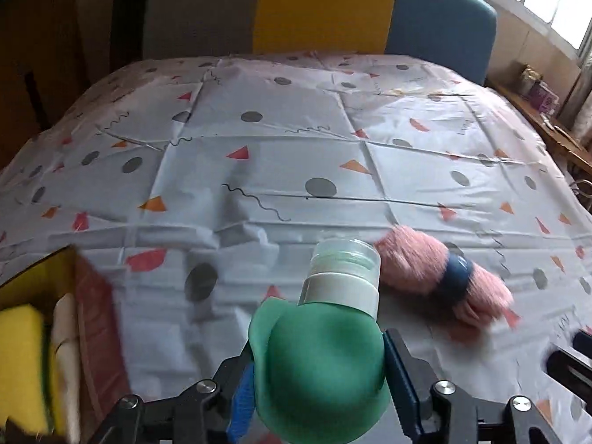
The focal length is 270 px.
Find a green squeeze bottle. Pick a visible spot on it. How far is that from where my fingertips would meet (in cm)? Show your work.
Where the fingertips would meet: pixel (324, 332), depth: about 13.1 cm
Green squeeze bottle: pixel (322, 391), depth: about 8.9 cm
Ahead = object depth - fingertip depth = 8.9 - 13.1 = -4.2 cm
Right of the fingertips: about -0.1 cm
Down from the fingertips: about 1.1 cm
Total distance = sqrt(ahead^2 + right^2 + down^2) = sqrt((-4.2)^2 + (-0.1)^2 + 1.1^2) = 4.3 cm
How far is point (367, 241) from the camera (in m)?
0.237
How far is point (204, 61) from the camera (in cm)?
44.0
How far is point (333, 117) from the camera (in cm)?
36.3
